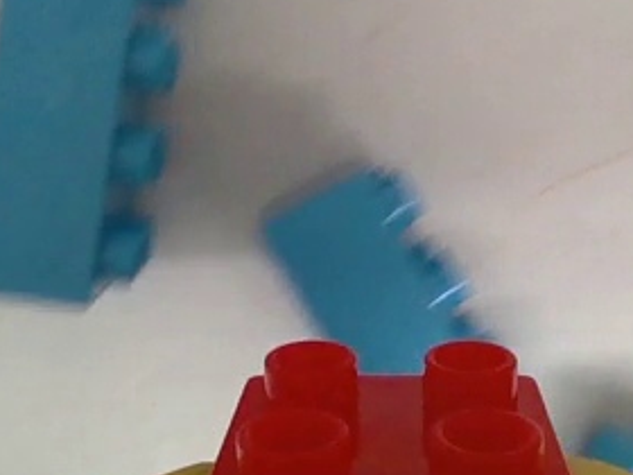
is point (x=125, y=349) further away than 10 centimetres from cam
Yep
Please tell me the depth of point (x=256, y=301) as seen from the camera. Reply in plain English.
Close to 17.2 centimetres.
Give a pixel on any blue bricks, and its distance along the optical axis in centimeters.
(x=59, y=93), 13.5 centimetres
